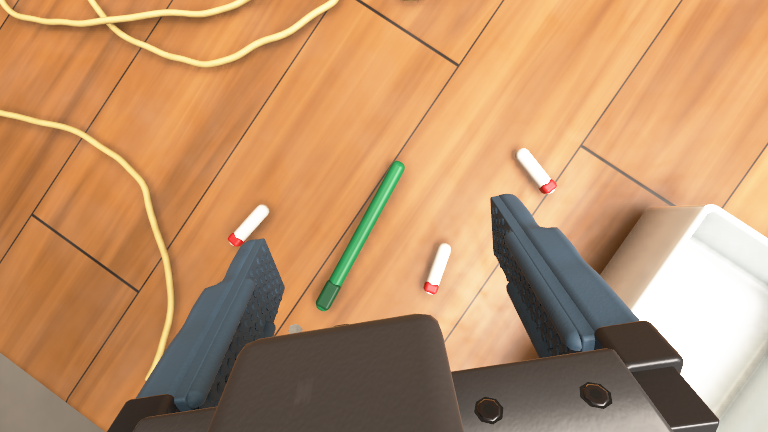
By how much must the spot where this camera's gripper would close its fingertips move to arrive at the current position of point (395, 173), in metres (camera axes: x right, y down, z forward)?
(0.011, -0.047, 0.137)

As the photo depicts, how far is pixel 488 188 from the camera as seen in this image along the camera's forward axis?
0.991 feet

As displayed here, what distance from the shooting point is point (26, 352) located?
0.322 m

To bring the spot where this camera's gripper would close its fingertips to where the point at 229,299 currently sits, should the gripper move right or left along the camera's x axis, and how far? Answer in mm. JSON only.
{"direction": "left", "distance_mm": 50}

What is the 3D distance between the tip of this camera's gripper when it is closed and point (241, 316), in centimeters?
6.3

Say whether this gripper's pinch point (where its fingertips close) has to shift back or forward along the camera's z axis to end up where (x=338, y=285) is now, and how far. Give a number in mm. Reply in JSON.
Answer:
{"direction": "forward", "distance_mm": 140}

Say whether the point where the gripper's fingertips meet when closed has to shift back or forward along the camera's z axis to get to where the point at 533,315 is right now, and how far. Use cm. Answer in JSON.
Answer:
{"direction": "back", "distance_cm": 4.2}

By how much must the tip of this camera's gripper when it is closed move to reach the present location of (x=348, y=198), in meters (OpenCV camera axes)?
(-0.029, -0.027, 0.150)

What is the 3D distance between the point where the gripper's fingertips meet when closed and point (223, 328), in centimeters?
7.1

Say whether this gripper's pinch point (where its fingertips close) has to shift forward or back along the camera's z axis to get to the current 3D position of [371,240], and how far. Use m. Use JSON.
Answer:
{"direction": "forward", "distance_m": 0.149}

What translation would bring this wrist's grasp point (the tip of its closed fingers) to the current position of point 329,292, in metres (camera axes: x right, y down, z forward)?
(-0.043, 0.050, 0.139)

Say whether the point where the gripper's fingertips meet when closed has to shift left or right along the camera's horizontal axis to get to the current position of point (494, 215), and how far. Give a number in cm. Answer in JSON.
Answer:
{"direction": "right", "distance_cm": 4.5}

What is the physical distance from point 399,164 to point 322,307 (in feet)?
0.434

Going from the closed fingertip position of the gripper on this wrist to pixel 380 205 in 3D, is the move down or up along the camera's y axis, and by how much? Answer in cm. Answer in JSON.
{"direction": "up", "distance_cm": 2.1}

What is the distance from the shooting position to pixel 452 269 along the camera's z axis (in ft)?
0.994

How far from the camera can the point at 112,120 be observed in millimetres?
320

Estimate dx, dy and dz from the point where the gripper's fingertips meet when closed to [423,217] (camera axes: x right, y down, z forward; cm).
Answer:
(3.4, -1.1, 14.7)

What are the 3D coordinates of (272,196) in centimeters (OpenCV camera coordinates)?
(-9.5, -1.7, 31.2)
